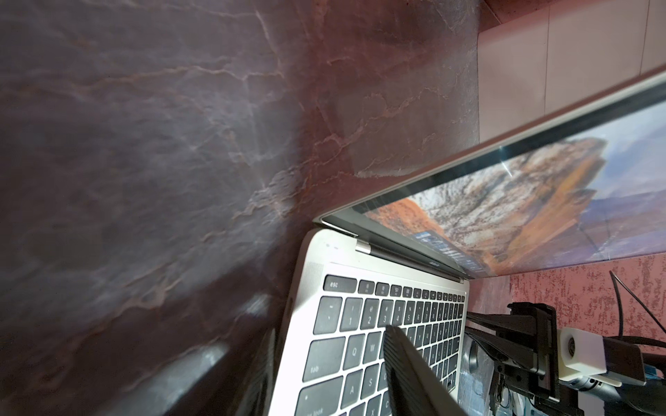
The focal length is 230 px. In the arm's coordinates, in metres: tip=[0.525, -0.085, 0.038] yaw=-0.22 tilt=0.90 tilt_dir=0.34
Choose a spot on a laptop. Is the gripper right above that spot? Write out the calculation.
Laptop: at (553, 197)
Going straight down, the gripper lands at: (308, 326)
Gap right in the image ≈ 0.059 m
Gap up in the image ≈ 0.054 m
Image right, in the arm's axes = (cos(yaw), sin(yaw)) = (cos(-0.22), sin(-0.22)) = (0.976, -0.218)
Image up, in the arm's axes = (-sin(yaw), cos(yaw)) = (0.218, 0.976)
Move = gap right × image right + gap up × image up = 0.059 × (0.976, -0.218) + 0.054 × (0.218, 0.976) = (0.069, 0.040) m
Target = tip + move = (0.525, -0.085) + (0.069, 0.040) = (0.594, -0.045) m
Distance to move = √(0.069² + 0.040²) = 0.080 m
Lined up (within 0.02 m)? 0.080 ≥ 0.02, so no
